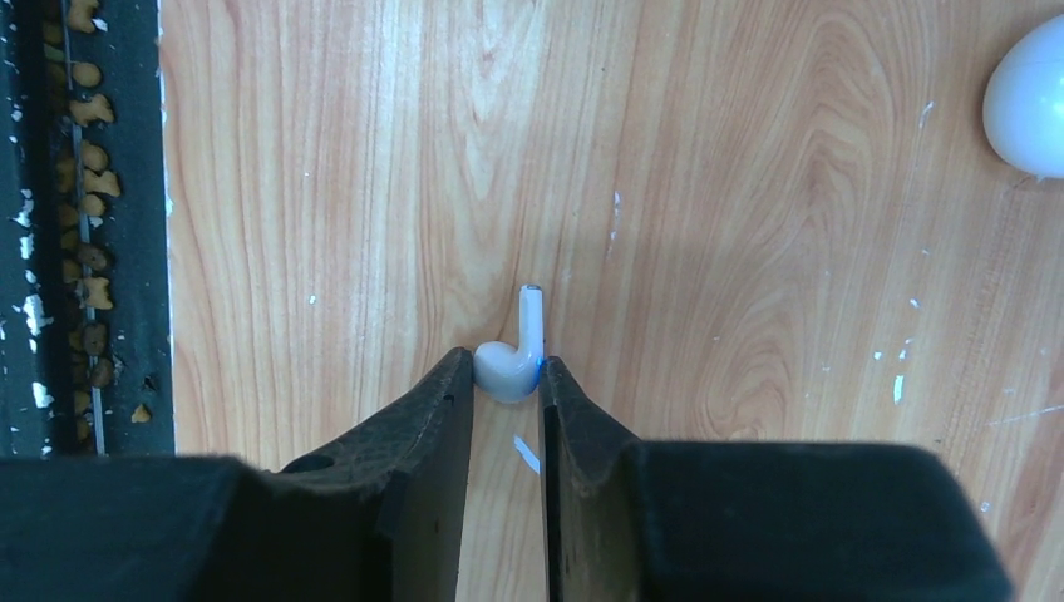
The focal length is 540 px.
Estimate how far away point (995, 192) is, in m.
0.150
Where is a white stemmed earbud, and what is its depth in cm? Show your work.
Position in the image: (503, 364)
Endpoints: (488, 392), (542, 318)
Size in the image = √((542 − 488)² + (392 − 318)²) = 92 px
Real size ≈ 2.5 cm
Distance = focal length × real size / size in the image = 540 × 2.5 / 92 = 14.7 cm
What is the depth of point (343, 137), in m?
0.138
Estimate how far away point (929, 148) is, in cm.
14.7
